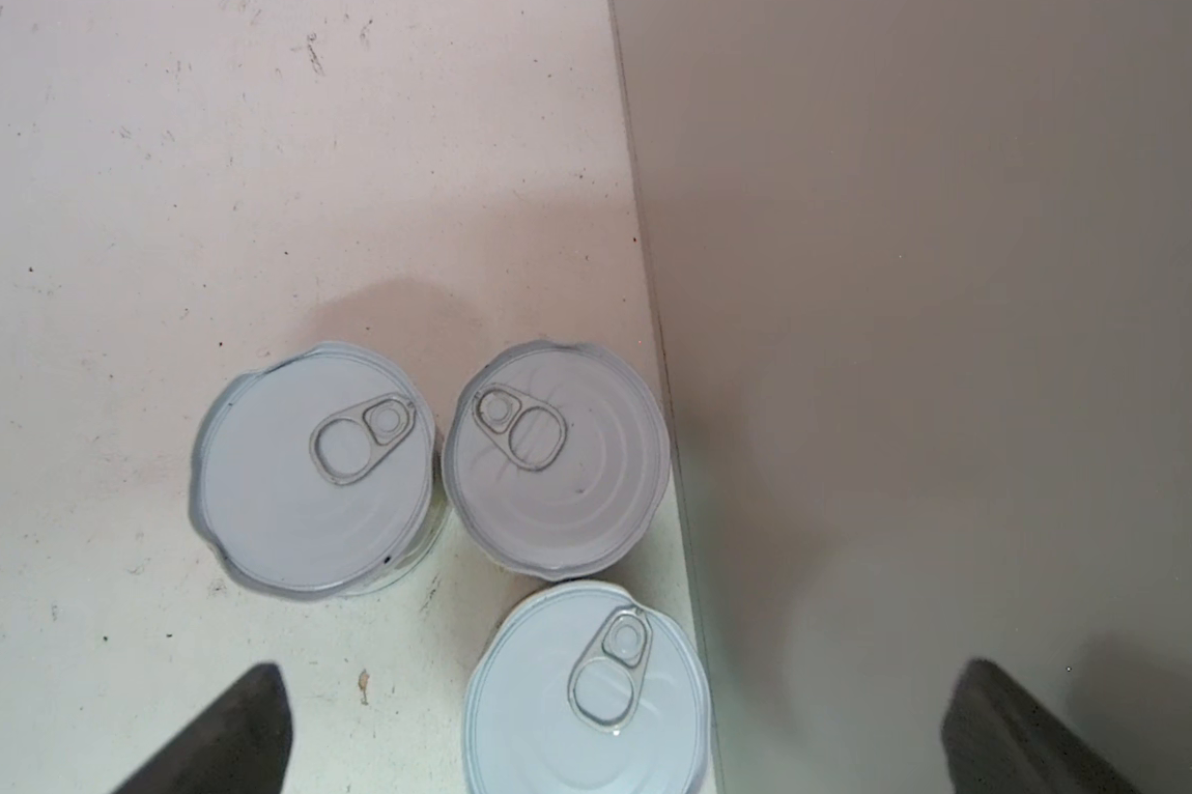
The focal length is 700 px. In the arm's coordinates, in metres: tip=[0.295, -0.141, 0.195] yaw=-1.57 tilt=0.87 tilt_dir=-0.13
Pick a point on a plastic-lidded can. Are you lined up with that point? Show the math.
Plastic-lidded can: pixel (591, 698)
Where the gripper would land if lowered straight down: (540, 665)
Gap right in the picture ≈ 0.016 m
Gap up in the picture ≈ -0.009 m
Picture right, in the arm's axes = (cos(yaw), sin(yaw)) = (cos(-1.57), sin(-1.57)) = (0.001, -1.000)
Picture up, in the arm's axes = (-sin(yaw), cos(yaw)) = (1.000, 0.001)
Move = gap right × picture right + gap up × picture up = 0.016 × (0.001, -1.000) + (-0.009) × (1.000, 0.001) = (-0.009, -0.016) m
New position = tip + move = (0.295, -0.141) + (-0.009, -0.016) = (0.286, -0.157) m
Length of the move = √((-0.009)² + (-0.016)²) = 0.018 m
Lined up (within 0.02 m)? 0.018 < 0.02, so yes
